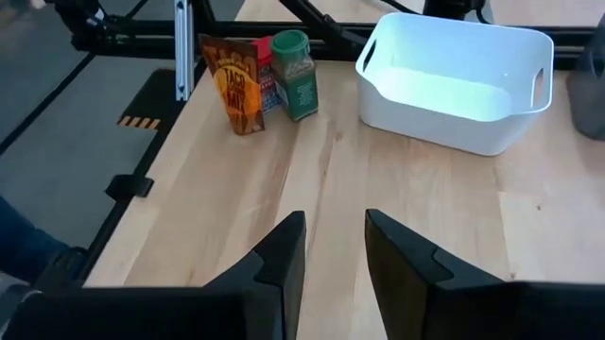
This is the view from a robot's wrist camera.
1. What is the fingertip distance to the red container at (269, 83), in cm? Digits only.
32.9
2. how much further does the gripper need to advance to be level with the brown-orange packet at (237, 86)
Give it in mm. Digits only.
285
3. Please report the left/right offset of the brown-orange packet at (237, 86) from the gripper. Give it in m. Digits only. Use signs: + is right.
-0.091
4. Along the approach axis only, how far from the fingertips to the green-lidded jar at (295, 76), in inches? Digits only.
11.0
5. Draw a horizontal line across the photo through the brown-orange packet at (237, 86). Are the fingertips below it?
yes
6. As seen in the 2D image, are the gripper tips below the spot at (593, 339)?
no
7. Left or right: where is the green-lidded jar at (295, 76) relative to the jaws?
left
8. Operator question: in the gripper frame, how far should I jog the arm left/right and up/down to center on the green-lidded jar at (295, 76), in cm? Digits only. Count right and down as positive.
(-2.1, -3.3)
